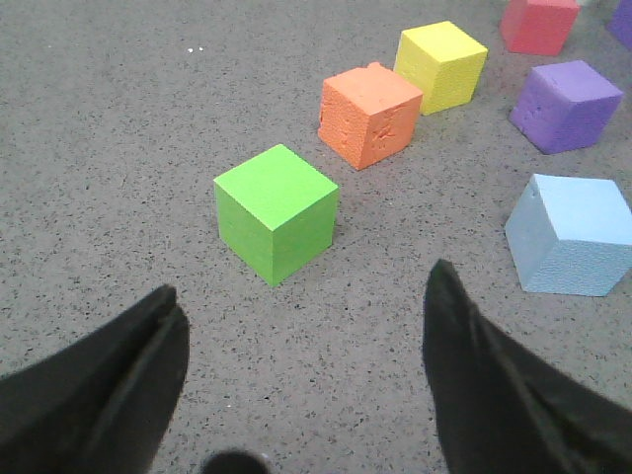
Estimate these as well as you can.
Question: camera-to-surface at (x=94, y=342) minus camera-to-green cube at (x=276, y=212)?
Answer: approx. -22.1 centimeters

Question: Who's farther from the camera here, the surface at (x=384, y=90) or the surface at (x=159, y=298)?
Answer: the surface at (x=384, y=90)

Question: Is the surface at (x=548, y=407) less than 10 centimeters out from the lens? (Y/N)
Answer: Y

